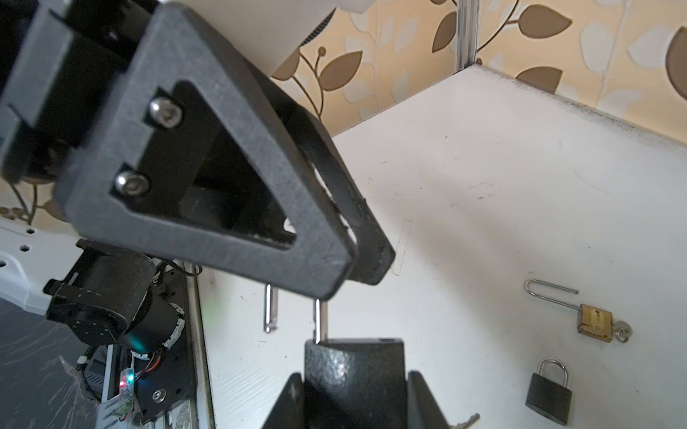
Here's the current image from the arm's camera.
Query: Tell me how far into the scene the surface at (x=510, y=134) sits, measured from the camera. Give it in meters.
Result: 0.508 meters.
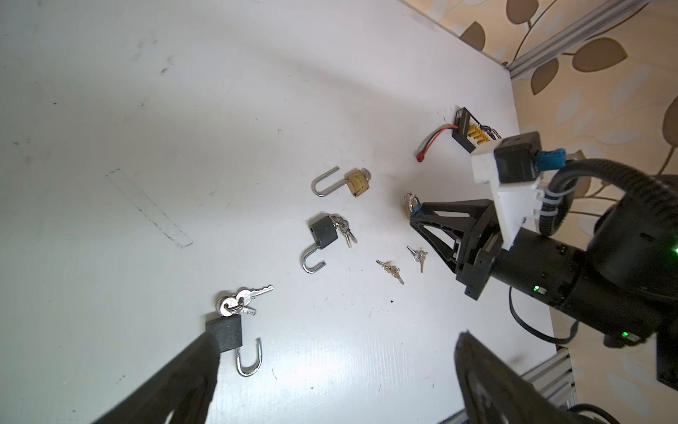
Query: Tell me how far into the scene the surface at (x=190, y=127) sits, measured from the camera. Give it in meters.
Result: 0.253 meters.
